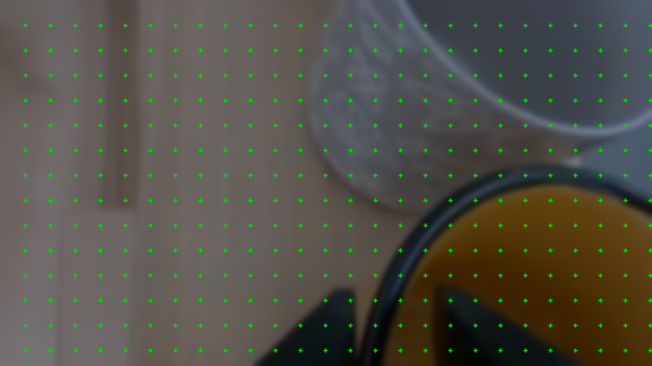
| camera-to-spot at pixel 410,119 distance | 15.5 centimetres |
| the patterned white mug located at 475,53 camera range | 21.5 centimetres |
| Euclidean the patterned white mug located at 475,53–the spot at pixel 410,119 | 7.6 centimetres |
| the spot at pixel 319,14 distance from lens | 24.3 centimetres |
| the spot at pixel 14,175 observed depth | 32.4 centimetres |
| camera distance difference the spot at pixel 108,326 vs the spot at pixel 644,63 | 14.4 centimetres |
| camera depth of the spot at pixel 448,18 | 21.1 centimetres |
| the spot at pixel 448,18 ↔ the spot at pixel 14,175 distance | 25.6 centimetres |
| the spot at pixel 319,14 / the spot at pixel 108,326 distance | 20.1 centimetres |
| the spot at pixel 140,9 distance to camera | 39.0 centimetres |
